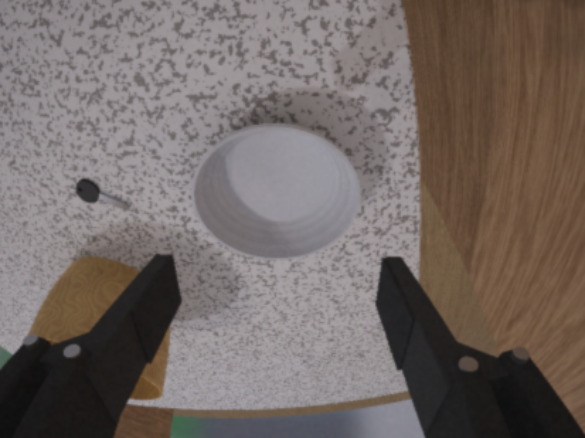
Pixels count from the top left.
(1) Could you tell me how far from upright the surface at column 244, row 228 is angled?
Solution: 35°
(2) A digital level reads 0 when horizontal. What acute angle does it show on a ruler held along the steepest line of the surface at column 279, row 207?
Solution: 0°
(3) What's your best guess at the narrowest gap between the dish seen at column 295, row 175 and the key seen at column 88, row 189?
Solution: 67 millimetres
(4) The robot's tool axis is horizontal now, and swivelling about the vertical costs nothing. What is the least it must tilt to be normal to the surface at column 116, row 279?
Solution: 10°
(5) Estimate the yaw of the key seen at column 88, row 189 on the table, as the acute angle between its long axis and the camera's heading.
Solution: 60°
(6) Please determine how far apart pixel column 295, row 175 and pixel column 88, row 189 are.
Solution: 152 millimetres
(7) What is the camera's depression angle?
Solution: 47°
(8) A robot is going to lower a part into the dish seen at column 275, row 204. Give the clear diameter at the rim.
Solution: 95 millimetres
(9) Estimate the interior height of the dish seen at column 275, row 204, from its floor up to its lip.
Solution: 23 millimetres
